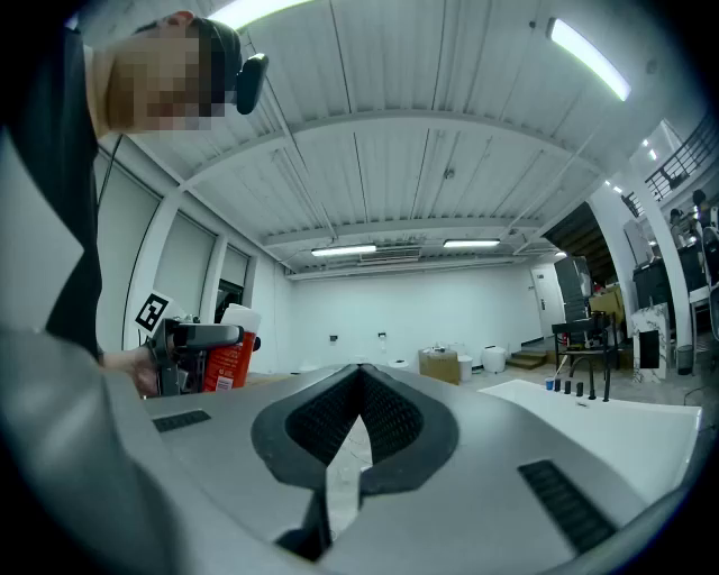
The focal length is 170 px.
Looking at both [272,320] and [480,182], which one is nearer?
[480,182]

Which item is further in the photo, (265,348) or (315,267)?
(315,267)

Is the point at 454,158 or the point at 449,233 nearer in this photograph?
the point at 454,158

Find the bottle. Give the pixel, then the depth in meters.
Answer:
(230, 361), 0.191 meters

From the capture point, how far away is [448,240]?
9.262 feet

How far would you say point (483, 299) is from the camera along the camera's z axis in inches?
148.73

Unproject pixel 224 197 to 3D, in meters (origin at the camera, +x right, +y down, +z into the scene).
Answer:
(-1.955, -1.192, 1.889)

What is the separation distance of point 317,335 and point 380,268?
2245mm

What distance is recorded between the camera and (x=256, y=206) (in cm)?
220.5

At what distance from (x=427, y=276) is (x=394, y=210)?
220.1 centimetres

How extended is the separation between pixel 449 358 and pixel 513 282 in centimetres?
310.5

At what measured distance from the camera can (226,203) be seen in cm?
201.3

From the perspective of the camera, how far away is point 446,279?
405.3 cm

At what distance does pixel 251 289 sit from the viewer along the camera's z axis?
2901 millimetres

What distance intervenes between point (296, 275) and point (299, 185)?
254.7 cm

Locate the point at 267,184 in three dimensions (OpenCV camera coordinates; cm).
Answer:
(-120.5, -124.2, 186.8)

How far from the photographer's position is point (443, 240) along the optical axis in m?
3.479

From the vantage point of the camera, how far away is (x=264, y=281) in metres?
3.268
